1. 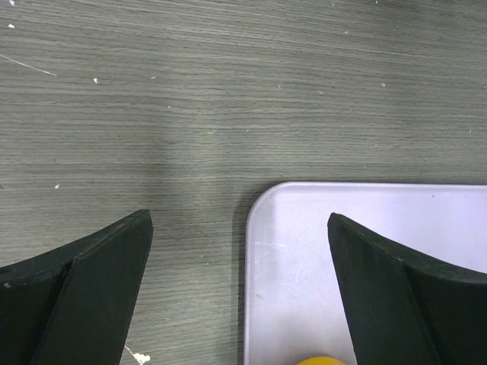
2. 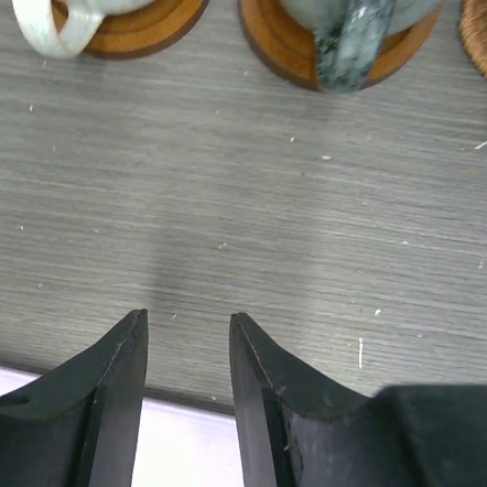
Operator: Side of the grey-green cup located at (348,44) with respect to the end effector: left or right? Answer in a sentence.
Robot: In this image, the grey-green cup located at (348,44) sits on the gripper's right.
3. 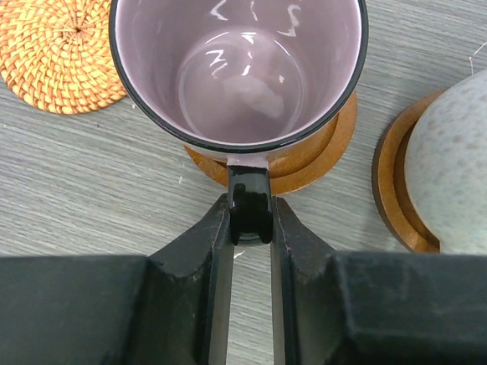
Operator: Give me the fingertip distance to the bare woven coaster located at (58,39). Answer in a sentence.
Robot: The gap between the jaw tips and the bare woven coaster located at (58,39) is about 16.6 cm.
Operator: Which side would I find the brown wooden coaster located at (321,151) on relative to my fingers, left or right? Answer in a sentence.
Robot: In this image, the brown wooden coaster located at (321,151) sits on the gripper's right.
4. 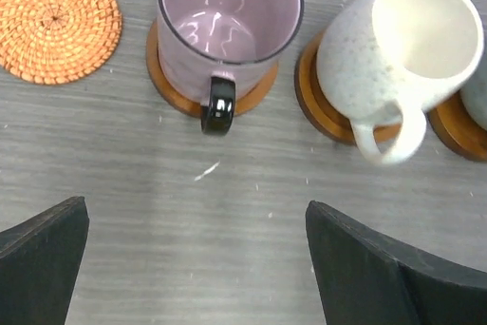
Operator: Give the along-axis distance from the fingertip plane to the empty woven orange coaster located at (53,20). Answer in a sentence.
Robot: In the pointing direction, the distance still to close between the jaws and the empty woven orange coaster located at (53,20) is 19.2 cm.
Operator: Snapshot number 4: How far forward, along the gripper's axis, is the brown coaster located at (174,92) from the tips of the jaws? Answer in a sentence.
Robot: The gripper's remaining advance to be level with the brown coaster located at (174,92) is 14.6 cm.
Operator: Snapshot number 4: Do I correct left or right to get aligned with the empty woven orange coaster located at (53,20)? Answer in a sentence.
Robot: The side of the gripper that the empty woven orange coaster located at (53,20) is on is the left.
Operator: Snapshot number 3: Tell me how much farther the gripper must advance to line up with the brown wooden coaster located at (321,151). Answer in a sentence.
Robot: The axial distance from the jaws to the brown wooden coaster located at (321,151) is 4.6 cm.
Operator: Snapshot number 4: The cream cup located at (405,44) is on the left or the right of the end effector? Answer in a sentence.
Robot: Relative to my fingers, the cream cup located at (405,44) is on my right.
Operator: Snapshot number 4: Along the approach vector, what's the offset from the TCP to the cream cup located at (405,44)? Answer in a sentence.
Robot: Along where the gripper points, the separation between its tips and the cream cup located at (405,44) is 16.1 cm.
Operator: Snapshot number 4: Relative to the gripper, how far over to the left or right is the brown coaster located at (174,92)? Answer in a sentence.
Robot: The lateral shift required before the jaws line up with the brown coaster located at (174,92) is 2.0 cm left.
